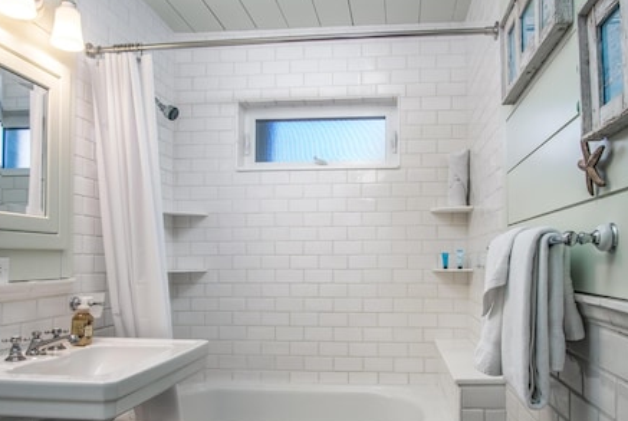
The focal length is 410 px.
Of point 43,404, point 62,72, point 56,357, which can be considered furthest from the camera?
point 62,72

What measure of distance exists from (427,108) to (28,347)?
235 centimetres

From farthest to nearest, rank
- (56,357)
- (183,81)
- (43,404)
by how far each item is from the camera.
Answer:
1. (183,81)
2. (56,357)
3. (43,404)

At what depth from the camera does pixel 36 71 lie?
1.86m

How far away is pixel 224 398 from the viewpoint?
2.56 metres

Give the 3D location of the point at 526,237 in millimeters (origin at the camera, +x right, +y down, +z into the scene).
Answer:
(507, 65, 930)

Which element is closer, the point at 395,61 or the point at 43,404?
the point at 43,404

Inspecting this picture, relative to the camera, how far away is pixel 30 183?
71.5 inches

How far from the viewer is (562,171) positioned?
3.38ft

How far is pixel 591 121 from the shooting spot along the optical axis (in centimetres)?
84

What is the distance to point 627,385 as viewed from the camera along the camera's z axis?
709 mm

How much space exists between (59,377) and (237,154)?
1.76 meters

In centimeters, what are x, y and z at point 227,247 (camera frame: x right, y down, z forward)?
(-54, 25, 276)

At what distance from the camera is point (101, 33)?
2304 millimetres

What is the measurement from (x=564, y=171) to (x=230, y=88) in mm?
2299

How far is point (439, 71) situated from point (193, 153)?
1678 millimetres

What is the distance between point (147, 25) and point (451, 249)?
2278mm

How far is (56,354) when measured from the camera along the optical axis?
66.8 inches

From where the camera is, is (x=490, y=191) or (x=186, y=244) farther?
(x=186, y=244)

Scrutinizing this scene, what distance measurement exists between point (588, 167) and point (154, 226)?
5.97 feet

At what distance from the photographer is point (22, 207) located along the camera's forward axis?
1.76 m

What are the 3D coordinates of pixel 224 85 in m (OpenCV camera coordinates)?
(-0.56, -0.81, 2.88)

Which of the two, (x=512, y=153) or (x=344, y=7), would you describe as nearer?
(x=512, y=153)
